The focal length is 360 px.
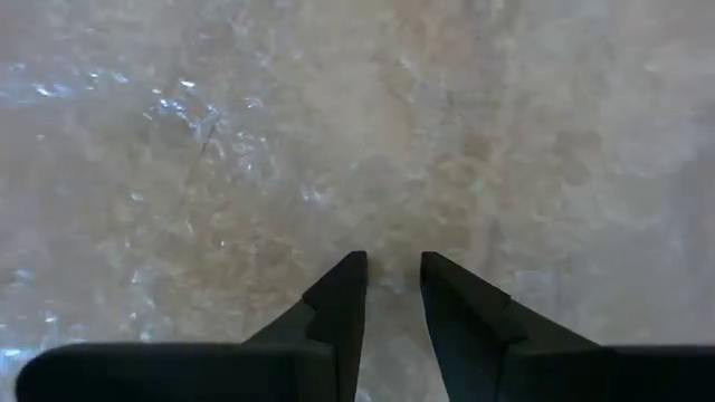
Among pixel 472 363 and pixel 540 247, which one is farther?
pixel 540 247

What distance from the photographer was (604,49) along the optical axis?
13.1 centimetres

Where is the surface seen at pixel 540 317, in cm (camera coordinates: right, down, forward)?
(3.3, 2.1, 6.6)

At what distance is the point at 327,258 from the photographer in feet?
0.371

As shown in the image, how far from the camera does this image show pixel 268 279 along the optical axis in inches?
4.35

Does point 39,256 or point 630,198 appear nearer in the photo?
point 39,256

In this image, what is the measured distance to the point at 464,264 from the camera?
4.65 inches

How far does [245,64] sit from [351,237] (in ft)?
0.210

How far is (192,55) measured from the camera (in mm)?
111

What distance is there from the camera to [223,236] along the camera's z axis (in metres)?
0.110

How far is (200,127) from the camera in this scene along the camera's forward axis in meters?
0.110

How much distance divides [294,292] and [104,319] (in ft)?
0.180

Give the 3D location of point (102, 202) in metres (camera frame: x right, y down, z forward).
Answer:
(-0.076, -0.001, 0.106)

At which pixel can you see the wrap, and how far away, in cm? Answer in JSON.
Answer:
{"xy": [279, 168], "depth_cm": 11.3}

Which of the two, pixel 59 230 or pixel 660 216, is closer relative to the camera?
pixel 59 230

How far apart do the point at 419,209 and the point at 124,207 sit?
90 mm

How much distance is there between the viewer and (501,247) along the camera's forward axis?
0.394ft

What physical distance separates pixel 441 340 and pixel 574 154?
8.4cm
